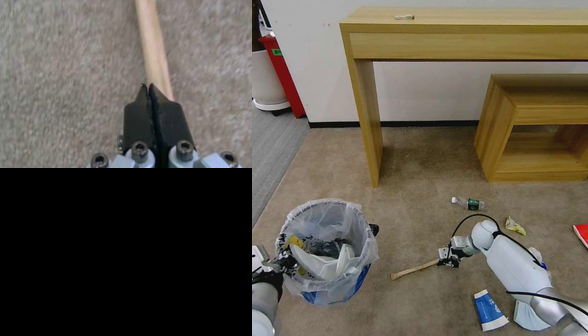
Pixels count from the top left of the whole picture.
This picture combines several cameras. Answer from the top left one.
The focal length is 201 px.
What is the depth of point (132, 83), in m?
0.158
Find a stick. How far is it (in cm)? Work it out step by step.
Position in the image: (145, 12)
Opposite edges: (138, 27), (159, 23)
Size in pixels = sqrt((159 - 138)**2 + (27 - 23)**2) = 21 px
Actual size ~ 1.5 cm
Depth = focal length * actual size / size in pixels = 201 * 1.5 / 21 = 14.4 cm
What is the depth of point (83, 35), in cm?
15.7
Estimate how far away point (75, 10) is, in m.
0.158
